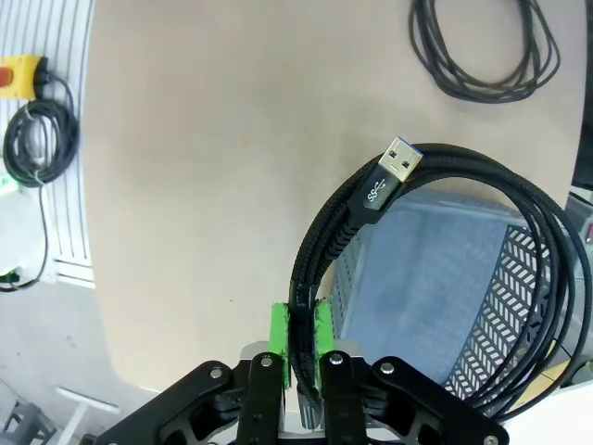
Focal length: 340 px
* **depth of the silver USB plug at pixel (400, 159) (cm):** 11.4
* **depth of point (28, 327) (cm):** 116.4
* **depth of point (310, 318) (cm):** 14.3
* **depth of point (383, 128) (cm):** 31.3
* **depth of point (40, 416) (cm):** 142.7
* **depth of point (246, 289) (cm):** 37.3
